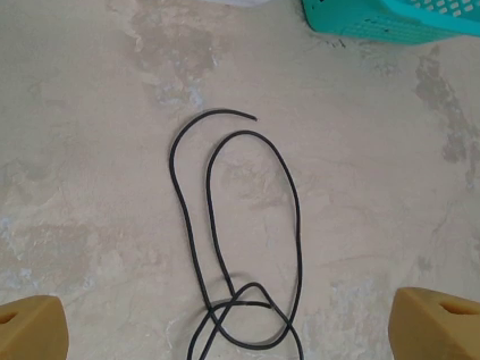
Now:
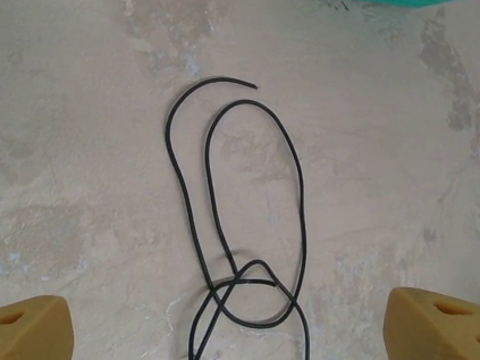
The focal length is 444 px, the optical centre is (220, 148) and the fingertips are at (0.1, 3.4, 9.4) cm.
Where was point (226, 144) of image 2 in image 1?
[226, 172]
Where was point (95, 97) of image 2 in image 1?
[105, 125]
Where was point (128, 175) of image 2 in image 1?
[134, 199]
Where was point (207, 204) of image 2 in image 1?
[207, 229]
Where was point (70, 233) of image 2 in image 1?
[78, 252]
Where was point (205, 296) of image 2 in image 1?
[203, 316]
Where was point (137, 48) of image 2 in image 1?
[145, 81]
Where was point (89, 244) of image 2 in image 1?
[95, 263]
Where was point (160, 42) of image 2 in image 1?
[166, 76]
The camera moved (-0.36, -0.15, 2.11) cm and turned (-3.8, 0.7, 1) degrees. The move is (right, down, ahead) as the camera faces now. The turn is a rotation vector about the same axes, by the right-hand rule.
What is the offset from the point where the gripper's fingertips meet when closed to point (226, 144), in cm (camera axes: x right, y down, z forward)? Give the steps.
Same point in image 1: (226, 172)
Lens distortion: small
Without the rotation = (226, 172) rotated by (3.8, -0.7, -1) degrees = (221, 142)
Parallax in x = 221 - 226 = -5 px, too small to triangulate
Depth ≈ 33.8 cm
Right of the camera = (x - centre x) · depth / focal length = (226 - 220) · 33.8 / 444 = 0.5 cm
Down from the camera = (y - centre y) · depth / focal length = (144 - 148) · 33.8 / 444 = -0.3 cm
Offset = (right, down, depth) - fingertips = (0.5, -0.3, 33.8) - (0.1, 3.4, 9.4) = (0.4, -3.7, 24.4) cm
Is that point where the fingertips would close? no
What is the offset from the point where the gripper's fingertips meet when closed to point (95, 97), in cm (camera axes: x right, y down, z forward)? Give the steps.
Same point in image 1: (105, 125)
Lens distortion: small
Without the rotation = (105, 125) rotated by (3.8, -0.7, -1) degrees = (98, 97)
Parallax in x = 98 - 95 = 3 px, too small to triangulate
Depth ≈ 28.8 cm
Right of the camera = (x - centre x) · depth / focal length = (95 - 220) · 28.8 / 444 = -8.1 cm
Down from the camera = (y - centre y) · depth / focal length = (97 - 148) · 28.8 / 444 = -3.3 cm
Offset = (right, down, depth) - fingertips = (-8.1, -3.3, 28.8) - (0.1, 3.4, 9.4) = (-8.2, -6.7, 19.4) cm
Is that point where the fingertips would close? no
